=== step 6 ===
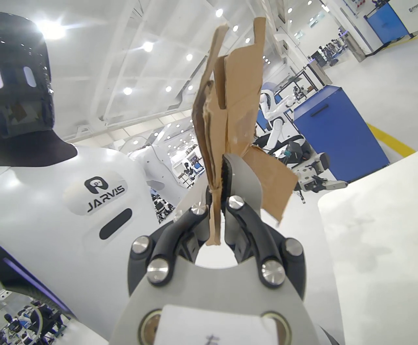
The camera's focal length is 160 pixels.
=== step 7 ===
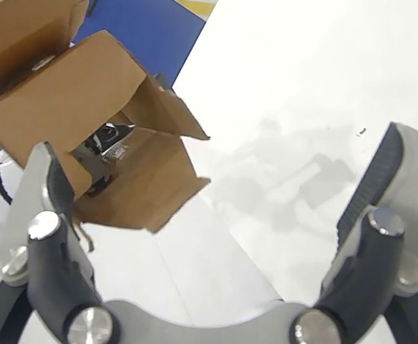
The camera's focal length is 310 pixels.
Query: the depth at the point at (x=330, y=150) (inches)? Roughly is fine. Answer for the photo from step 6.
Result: Around 53 inches
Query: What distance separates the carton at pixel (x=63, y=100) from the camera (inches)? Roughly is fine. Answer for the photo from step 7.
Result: Around 6 inches
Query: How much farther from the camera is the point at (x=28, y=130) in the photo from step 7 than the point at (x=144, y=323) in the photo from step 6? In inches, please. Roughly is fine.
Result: 4 inches
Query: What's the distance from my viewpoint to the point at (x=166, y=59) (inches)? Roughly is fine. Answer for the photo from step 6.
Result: Around 182 inches
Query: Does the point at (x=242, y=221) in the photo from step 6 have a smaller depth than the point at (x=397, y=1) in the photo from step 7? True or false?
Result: True
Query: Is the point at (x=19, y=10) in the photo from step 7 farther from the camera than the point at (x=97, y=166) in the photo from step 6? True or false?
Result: False
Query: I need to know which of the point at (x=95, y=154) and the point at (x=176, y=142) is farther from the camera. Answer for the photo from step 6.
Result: The point at (x=176, y=142)
